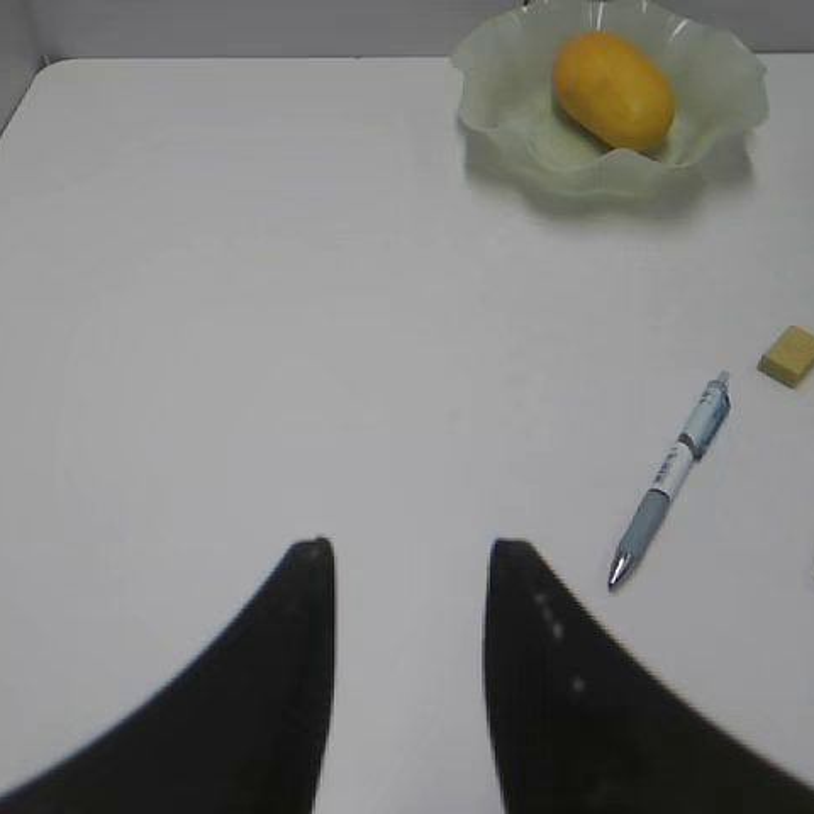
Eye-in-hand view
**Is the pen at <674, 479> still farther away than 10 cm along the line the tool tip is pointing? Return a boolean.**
true

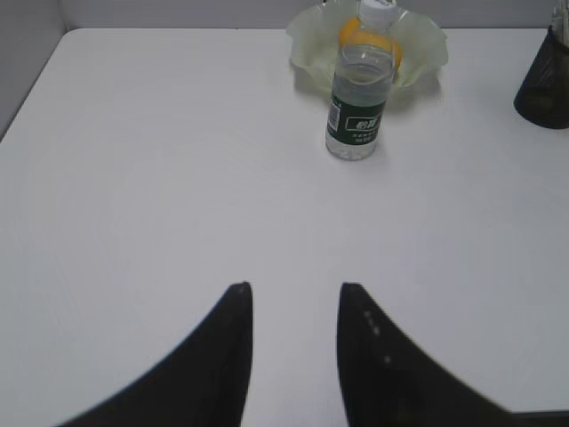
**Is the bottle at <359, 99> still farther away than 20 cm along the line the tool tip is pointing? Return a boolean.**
true

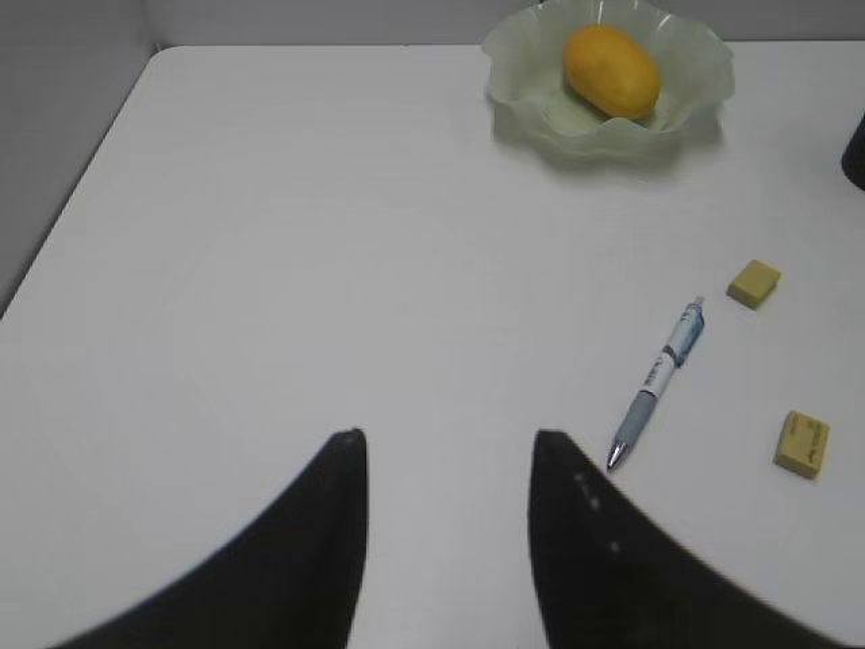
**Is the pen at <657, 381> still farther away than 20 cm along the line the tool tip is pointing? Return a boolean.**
true

